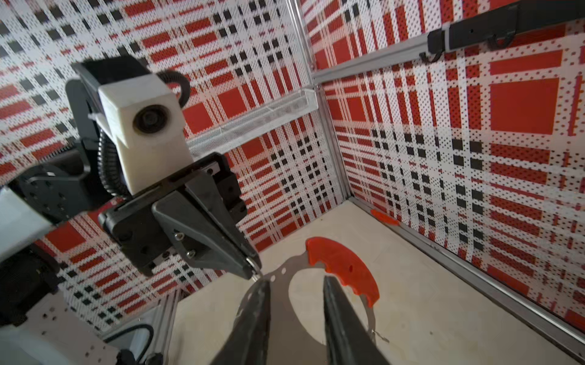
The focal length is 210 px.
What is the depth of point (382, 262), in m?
0.550
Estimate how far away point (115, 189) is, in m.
0.160
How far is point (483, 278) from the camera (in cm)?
44.8
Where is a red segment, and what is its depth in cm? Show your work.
Location: (525, 100)
Edge pixels: (524, 81), (524, 132)
Size in pixels = 132 − 81 = 51 px
True size ≈ 6.8 cm
Depth = focal length × true size ÷ size in pixels = 210 × 6.8 ÷ 51 = 28.0 cm
